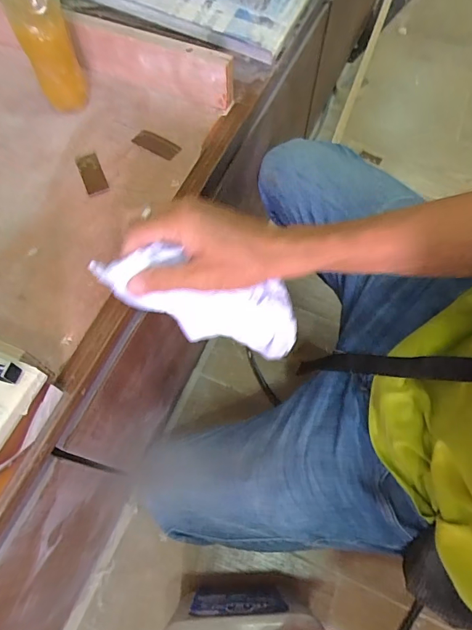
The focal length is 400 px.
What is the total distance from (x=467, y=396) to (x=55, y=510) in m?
0.390

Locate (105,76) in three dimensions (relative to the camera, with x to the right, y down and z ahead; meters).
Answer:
(-0.159, -0.290, 0.484)

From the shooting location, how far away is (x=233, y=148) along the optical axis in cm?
45.4

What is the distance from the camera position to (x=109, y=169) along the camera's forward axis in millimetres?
425

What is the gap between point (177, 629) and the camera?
411 mm

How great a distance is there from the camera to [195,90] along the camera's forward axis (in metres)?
0.460

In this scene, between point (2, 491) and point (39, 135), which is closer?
point (2, 491)

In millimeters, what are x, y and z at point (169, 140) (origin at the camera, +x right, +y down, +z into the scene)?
(-74, -193, 442)

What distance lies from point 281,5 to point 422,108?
73.2cm

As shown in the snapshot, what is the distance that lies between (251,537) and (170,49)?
0.564m

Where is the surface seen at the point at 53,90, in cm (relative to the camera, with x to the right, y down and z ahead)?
(-19.8, -24.4, 43.3)

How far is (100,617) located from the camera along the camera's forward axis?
22.89 inches

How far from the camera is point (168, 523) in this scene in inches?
21.89

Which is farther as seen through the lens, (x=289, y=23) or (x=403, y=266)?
(x=289, y=23)

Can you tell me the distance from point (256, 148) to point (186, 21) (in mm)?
176

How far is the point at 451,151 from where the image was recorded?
3.304 feet

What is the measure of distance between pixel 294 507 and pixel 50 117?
1.688 ft

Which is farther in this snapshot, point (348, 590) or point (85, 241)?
point (348, 590)

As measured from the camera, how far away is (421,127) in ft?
3.371

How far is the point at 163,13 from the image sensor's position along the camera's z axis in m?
0.494

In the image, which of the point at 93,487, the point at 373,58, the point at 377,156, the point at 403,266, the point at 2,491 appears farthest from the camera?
the point at 373,58

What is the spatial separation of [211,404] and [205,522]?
245 mm

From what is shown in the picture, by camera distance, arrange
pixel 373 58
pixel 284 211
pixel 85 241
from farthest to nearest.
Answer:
pixel 373 58
pixel 284 211
pixel 85 241
